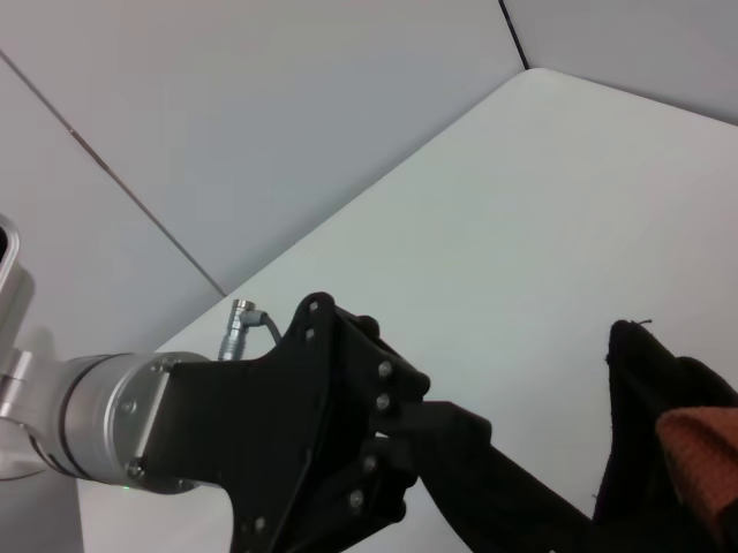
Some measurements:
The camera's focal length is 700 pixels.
Depth-wise, how much farther is the surface at column 12, row 536 than the surface at column 504, row 313, in centimetres? A rough figure will do. Spell it out.
=> twenty-three centimetres
How far is the surface at column 504, row 313 to the surface at column 12, row 536, in centimetres? A rough figure will do. Spell it out.
=> fifty-nine centimetres
Compute the depth of the surface at column 307, row 522 in camera coordinates. (Unit: centimetres) A rough figure will do. Spell it out.
=> nineteen centimetres
Okay, the surface at column 437, row 67 versus the surface at column 172, row 77: which one's closer to the camera?
=> the surface at column 172, row 77
is the surface at column 0, row 169 further away than 20 centimetres from cam
Reply YES or NO.
=> YES
I'd like the distance from the camera to the surface at column 626, row 160. (Unit: centimetres) A rough figure will do. Spell it out.
=> fifty-seven centimetres
Please give distance of the surface at column 437, row 67 from the surface at column 307, row 522. (Unit: centimetres) A rough figure will do. Spell it out.
=> sixty-two centimetres
